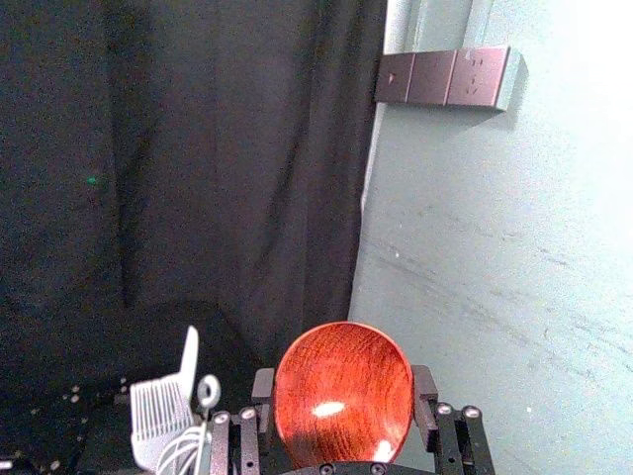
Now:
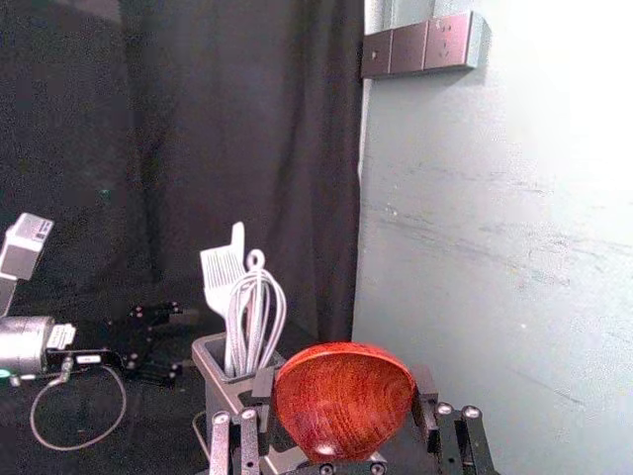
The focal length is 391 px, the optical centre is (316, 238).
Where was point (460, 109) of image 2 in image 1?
[482, 154]
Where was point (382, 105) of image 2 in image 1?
[394, 134]
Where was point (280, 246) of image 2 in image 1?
[269, 273]
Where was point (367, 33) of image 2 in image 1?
[386, 52]
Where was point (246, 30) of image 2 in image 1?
[250, 38]
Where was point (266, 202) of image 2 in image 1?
[257, 228]
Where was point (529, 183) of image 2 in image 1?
[554, 253]
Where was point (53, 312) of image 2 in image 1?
[4, 338]
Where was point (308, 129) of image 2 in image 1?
[310, 152]
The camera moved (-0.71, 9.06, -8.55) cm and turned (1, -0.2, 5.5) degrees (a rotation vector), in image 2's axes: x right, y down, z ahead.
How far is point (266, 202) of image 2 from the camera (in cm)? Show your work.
In image 1: (257, 228)
Lens distortion: small
Corrected for the turn = (257, 228) rotated by (-1, 0.2, -5.5) degrees = (258, 240)
Shift in y = 240 − 202 = 38 px
Pixels from centre = 240 − 238 = 2 px
Depth = (focal length × move down − pixels from centre × move ahead) / shift = (391 × 9.06 − 2 × (-8.55)) / 38 = (3542.46 − (-17.1)) / 38 = 3559.56 / 38 = 93.7 cm
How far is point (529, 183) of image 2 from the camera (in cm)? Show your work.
In image 1: (554, 253)
Lens distortion: small
Corrected for the turn = (554, 253) rotated by (-1, 0.2, -5.5) degrees = (557, 237)
Shift in y = 237 − 183 = 54 px
Pixels from centre = 237 − 238 = -1 px
Depth = (focal length × move down − pixels from centre × move ahead) / shift = (391 × 9.06 − (-1) × (-8.55)) / 54 = (3542.46 − 8.55) / 54 = 3533.91 / 54 = 65.4 cm
